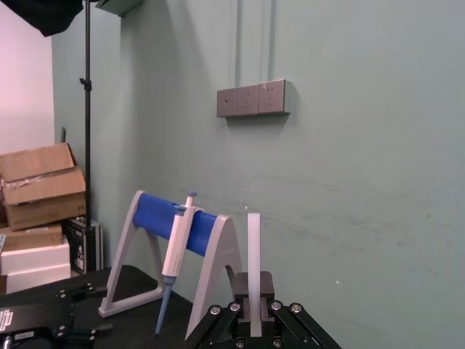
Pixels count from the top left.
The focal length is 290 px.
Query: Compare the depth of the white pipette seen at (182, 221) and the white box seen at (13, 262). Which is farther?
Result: The white box is further.
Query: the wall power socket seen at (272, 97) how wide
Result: About 87 mm across.
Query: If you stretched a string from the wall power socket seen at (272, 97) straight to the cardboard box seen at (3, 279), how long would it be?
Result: I'd say 1609 mm.
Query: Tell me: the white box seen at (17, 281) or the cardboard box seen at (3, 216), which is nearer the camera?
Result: That's the white box.
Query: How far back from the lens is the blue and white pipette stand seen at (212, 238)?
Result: It's 451 mm away.
